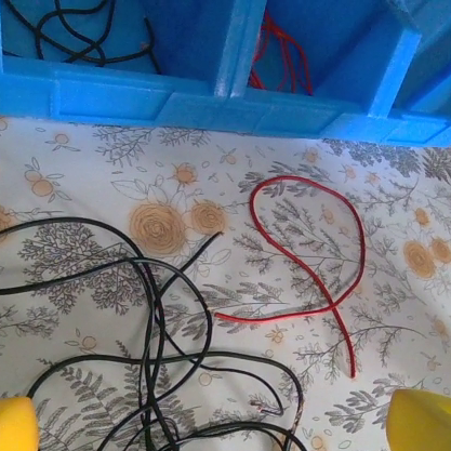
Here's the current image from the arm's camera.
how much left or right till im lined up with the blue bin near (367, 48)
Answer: 0.134 m to the right
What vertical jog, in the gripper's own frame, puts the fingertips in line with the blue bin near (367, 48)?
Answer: 0.079 m up
